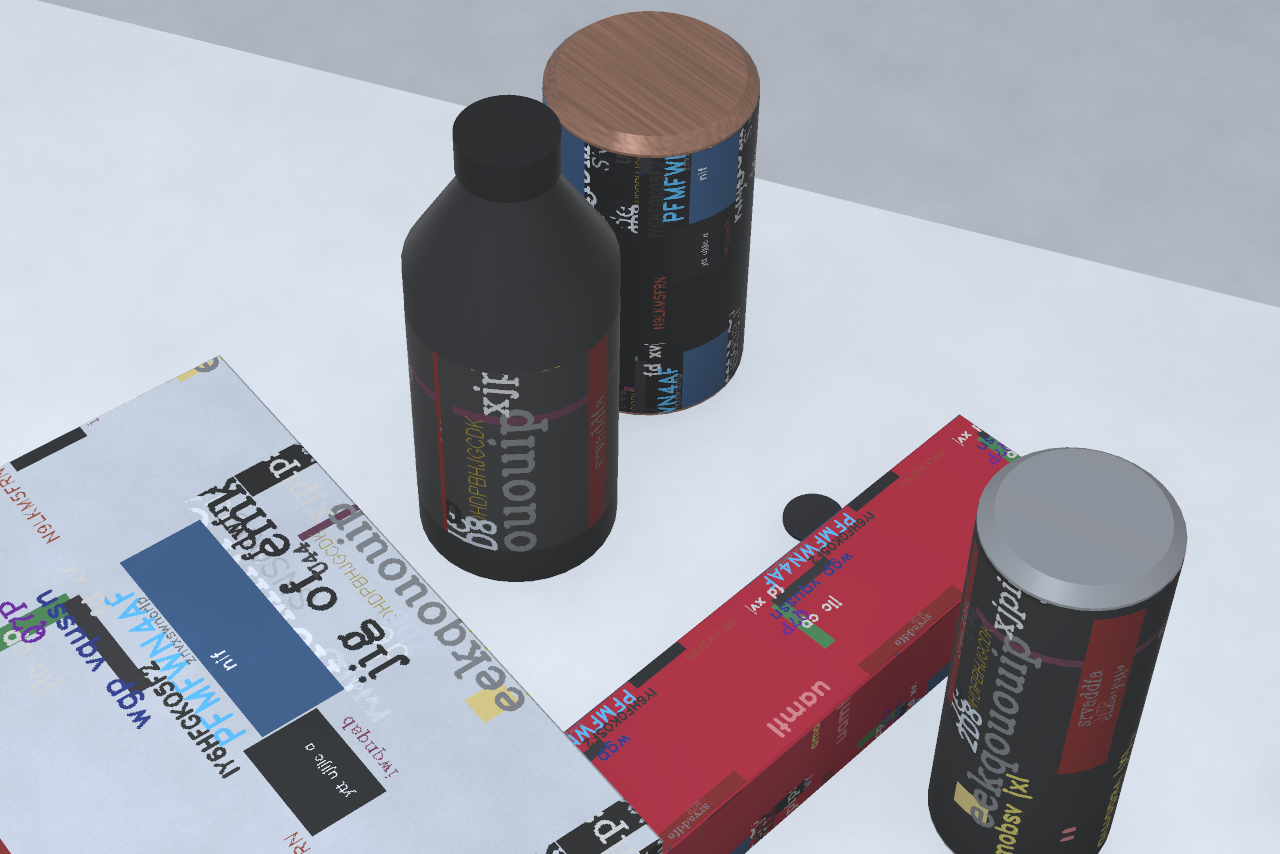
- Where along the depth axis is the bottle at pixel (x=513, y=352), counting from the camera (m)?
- Roughly 0.726 metres.
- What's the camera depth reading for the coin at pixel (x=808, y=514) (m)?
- Its depth is about 0.821 metres.
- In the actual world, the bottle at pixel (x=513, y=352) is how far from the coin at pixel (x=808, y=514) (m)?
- About 0.139 metres, straight-line.
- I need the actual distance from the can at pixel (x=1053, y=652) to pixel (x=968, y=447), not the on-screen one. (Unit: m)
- Estimated: 0.152 metres.
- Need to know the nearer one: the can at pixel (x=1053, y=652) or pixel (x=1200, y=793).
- Going with the can at pixel (x=1053, y=652).
